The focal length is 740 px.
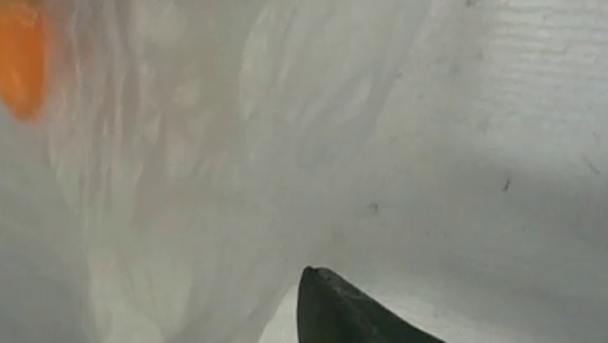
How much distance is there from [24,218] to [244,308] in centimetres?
7.8

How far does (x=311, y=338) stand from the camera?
142 mm

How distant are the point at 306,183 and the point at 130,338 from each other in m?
0.081

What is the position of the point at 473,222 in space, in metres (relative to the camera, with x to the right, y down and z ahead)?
(0.047, 0.015, 0.220)

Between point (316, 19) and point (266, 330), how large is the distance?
0.332 feet

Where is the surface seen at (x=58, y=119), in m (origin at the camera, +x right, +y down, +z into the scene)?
(-0.082, -0.018, 0.235)

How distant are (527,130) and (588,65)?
0.022m

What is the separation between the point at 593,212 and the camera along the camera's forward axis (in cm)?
21.0

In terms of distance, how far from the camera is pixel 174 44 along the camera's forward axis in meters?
0.233

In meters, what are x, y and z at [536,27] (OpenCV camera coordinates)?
(0.061, -0.038, 0.212)

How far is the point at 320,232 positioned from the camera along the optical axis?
234 millimetres

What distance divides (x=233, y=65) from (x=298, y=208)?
1.95 inches

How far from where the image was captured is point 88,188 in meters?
0.239

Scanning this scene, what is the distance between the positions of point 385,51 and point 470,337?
86mm

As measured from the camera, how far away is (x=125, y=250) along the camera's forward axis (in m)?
0.242

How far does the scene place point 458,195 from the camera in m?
0.221

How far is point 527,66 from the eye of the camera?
213 millimetres

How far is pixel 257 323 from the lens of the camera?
0.243 meters
